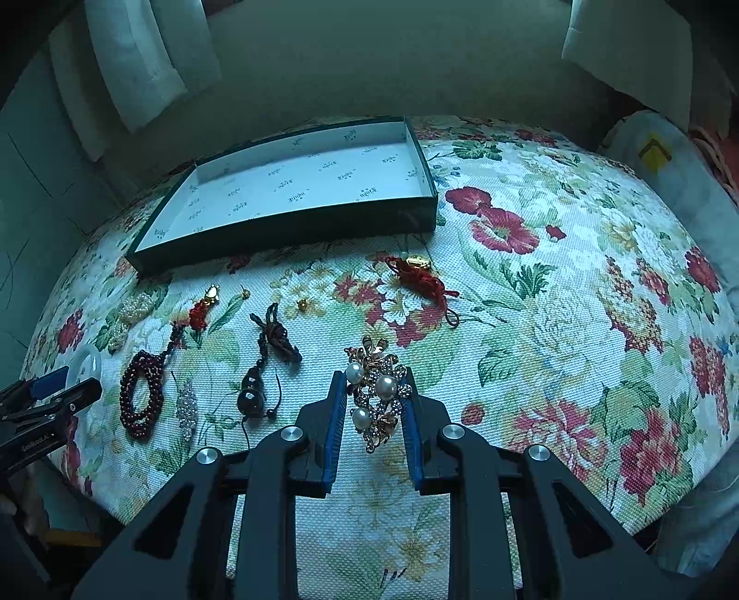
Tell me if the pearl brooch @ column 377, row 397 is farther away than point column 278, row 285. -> Nope
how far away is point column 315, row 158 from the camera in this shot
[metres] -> 0.333m
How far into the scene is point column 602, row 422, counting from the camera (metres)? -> 0.121m
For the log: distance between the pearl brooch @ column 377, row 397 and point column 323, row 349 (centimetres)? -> 6.9cm
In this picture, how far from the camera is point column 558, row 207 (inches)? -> 9.2in
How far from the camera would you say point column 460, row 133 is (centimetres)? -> 39.2cm
